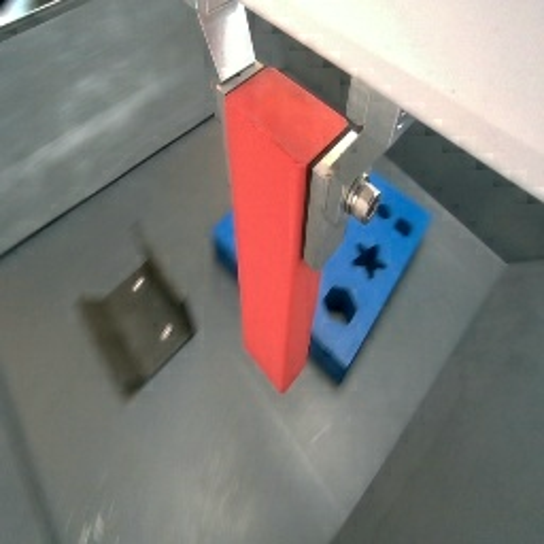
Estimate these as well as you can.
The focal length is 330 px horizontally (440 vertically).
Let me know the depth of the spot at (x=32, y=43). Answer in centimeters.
50.2

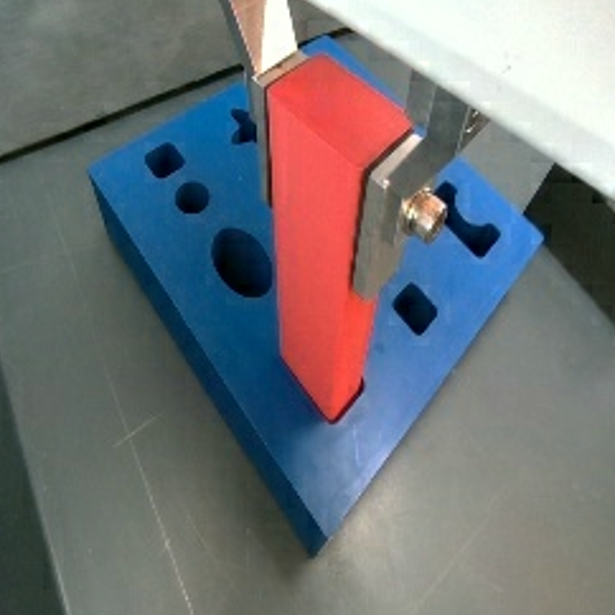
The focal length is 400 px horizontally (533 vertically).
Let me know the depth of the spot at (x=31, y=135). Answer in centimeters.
31.9

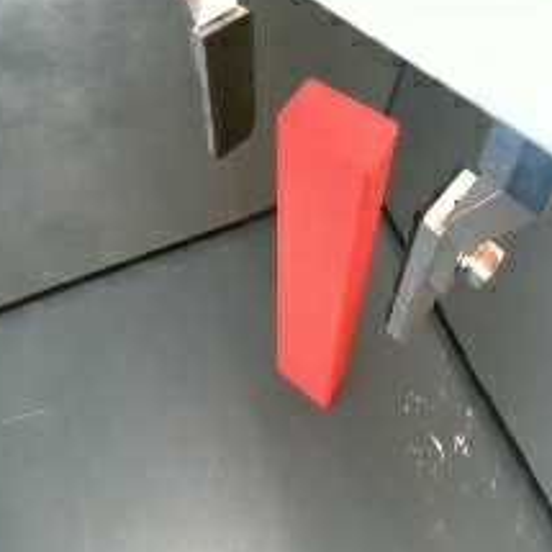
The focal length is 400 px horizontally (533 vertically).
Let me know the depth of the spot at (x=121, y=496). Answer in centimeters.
23.4

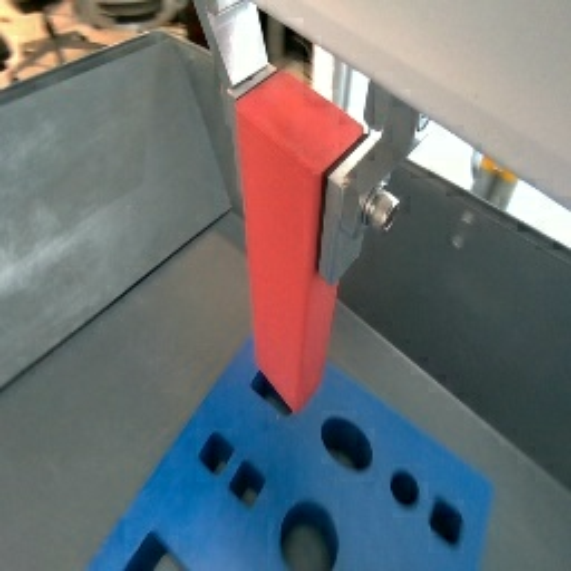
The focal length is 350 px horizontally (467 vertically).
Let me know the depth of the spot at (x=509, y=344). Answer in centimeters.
32.0

